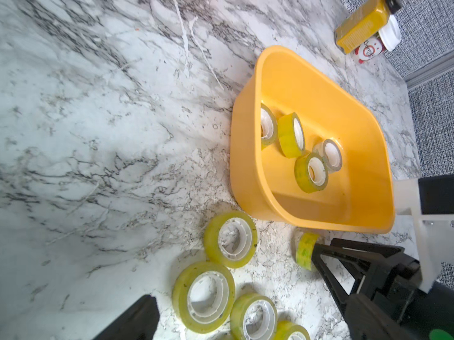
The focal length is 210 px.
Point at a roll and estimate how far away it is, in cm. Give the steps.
Pixel: (204, 284)
Opposite edges: (173, 288), (232, 305)
Apparent size = √((232 - 173)² + (305 - 288)²) = 61 px
Physical size ≈ 4.9 cm
Distance = focal length · physical size / apparent size = 210 · 4.9 / 61 = 16.9 cm
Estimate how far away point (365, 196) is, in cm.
29.9
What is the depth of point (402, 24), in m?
0.528
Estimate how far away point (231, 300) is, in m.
0.169
